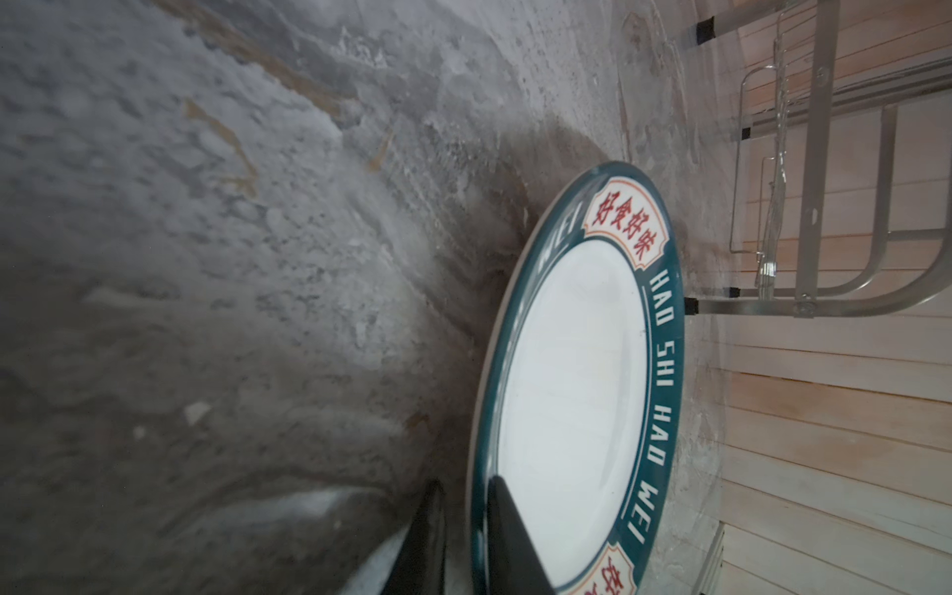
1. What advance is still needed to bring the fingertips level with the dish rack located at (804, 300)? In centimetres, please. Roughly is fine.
about 16 cm
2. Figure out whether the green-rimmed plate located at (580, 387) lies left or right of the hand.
right
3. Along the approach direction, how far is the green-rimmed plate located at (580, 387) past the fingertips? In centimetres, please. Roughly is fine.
about 6 cm
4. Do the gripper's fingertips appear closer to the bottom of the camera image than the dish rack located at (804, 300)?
yes
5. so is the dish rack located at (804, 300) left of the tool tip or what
no
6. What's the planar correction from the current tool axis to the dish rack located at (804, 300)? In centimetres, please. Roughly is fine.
26 cm right, then 2 cm down
